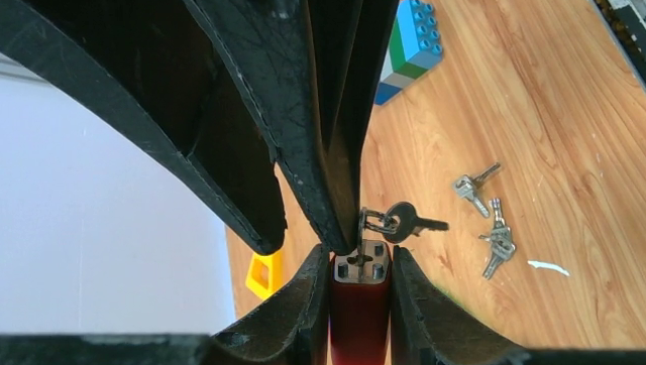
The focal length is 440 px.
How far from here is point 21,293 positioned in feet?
2.204

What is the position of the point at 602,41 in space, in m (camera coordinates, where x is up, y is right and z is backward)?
(0.099, 0.195, -0.290)

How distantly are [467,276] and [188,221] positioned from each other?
616mm

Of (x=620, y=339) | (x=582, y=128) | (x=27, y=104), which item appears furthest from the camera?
(x=27, y=104)

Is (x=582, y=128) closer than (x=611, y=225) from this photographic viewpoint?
No

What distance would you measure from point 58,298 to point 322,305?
725mm

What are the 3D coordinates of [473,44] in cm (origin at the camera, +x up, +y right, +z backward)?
(12.5, 13.7, -38.7)

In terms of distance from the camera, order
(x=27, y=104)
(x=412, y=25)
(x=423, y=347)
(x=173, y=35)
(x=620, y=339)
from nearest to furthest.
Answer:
(x=423, y=347)
(x=173, y=35)
(x=620, y=339)
(x=412, y=25)
(x=27, y=104)

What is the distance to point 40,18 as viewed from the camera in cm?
7.8

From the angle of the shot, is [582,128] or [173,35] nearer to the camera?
[173,35]

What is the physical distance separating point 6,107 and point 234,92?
2.779ft

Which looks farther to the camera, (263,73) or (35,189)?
(35,189)

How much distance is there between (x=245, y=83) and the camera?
8.5 centimetres

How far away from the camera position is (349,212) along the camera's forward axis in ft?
0.389

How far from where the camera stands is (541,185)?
0.318 metres

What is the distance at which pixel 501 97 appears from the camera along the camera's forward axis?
356 millimetres

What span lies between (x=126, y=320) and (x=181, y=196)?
250 mm

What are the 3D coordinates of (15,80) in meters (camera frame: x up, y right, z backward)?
(0.178, -0.534, -0.824)

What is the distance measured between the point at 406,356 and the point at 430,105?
14.24 inches

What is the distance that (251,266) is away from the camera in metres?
0.707

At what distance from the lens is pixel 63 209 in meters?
0.756

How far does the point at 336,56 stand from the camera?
0.104 m

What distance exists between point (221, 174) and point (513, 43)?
1.055 feet
